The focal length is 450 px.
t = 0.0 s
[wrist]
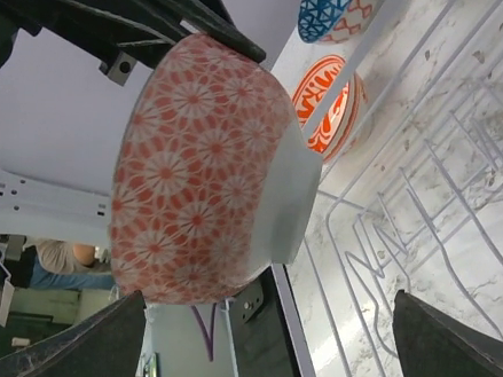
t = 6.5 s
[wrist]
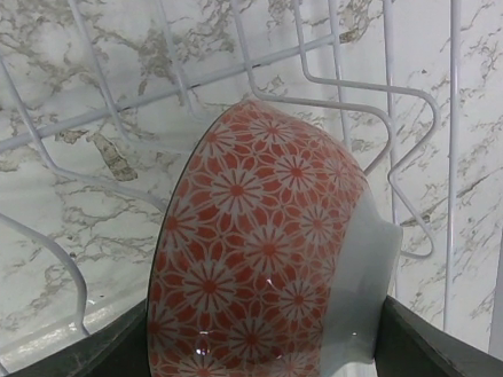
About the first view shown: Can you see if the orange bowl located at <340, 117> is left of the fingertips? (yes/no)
no
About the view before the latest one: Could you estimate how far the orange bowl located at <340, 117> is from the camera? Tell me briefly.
It's about 408 mm away.
